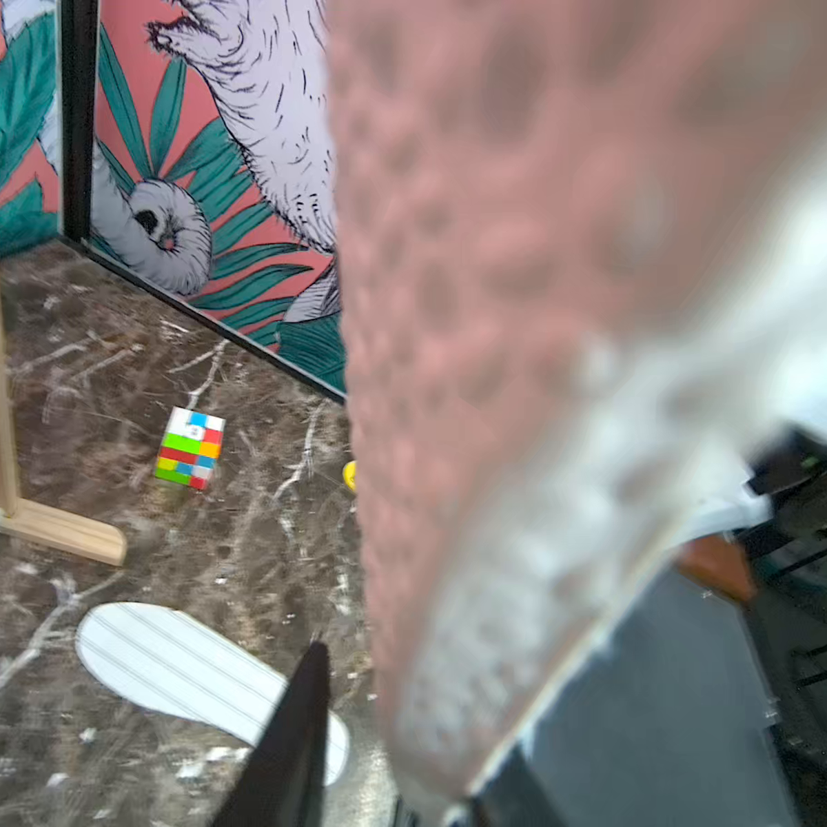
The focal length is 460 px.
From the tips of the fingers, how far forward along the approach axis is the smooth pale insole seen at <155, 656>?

Roughly 20.8 centimeters.

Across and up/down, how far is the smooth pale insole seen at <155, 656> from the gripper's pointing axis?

The sideways and vertical offset from the gripper's axis to the smooth pale insole seen at <155, 656> is 19.8 centimeters to the left and 28.5 centimeters down.

